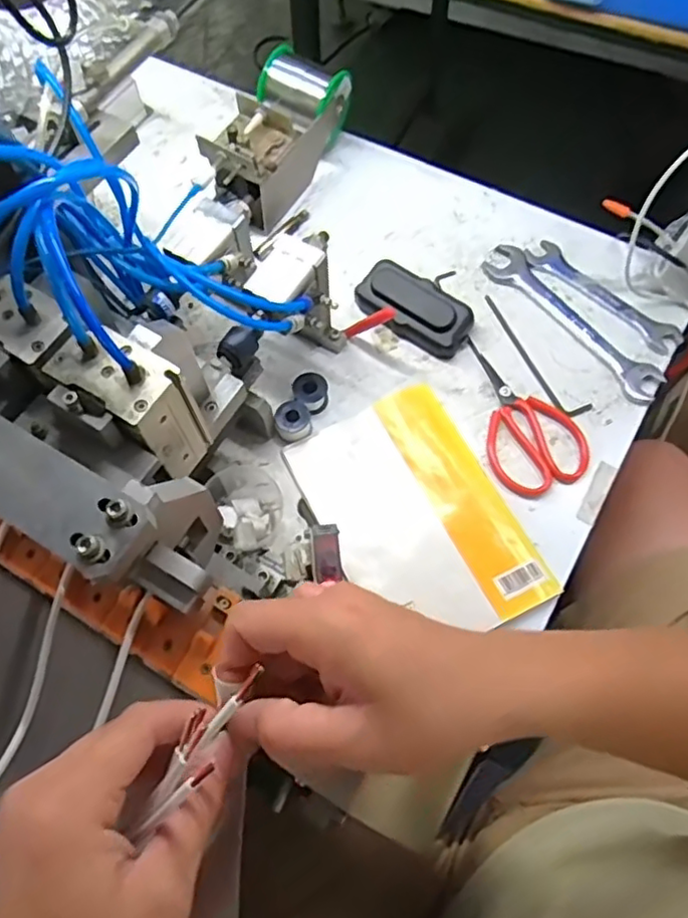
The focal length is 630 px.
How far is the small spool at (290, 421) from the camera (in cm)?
53.3
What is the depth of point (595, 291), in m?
0.572
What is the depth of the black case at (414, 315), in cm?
56.5
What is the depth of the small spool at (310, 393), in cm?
53.9
